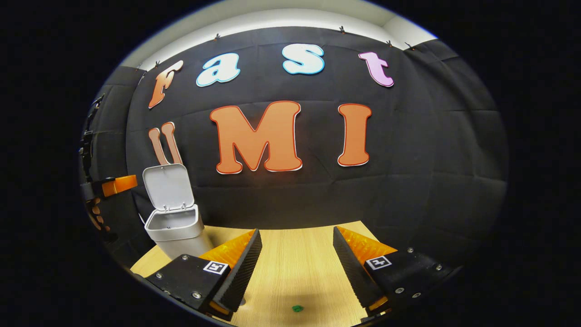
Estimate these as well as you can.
Input: Judging by depth only, is the point at (302, 150) nearer to the viewer than the point at (344, 255)?
Output: Nope
Input: What is the distance between the camera and the point at (391, 97)?
Output: Roughly 21.1 inches
Input: Depth comparison between the point at (260, 217) and the point at (212, 92): which is farther?
Output: The point at (260, 217)
